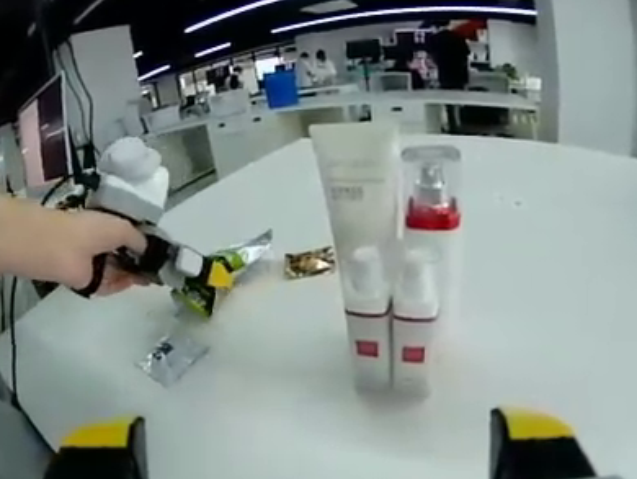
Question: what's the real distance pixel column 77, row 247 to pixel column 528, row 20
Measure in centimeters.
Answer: ~636.8 cm

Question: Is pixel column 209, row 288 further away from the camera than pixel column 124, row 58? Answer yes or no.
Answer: no

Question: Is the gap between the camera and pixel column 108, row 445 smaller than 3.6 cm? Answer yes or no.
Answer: no

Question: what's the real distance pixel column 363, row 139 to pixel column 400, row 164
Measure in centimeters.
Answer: ~2.9 cm

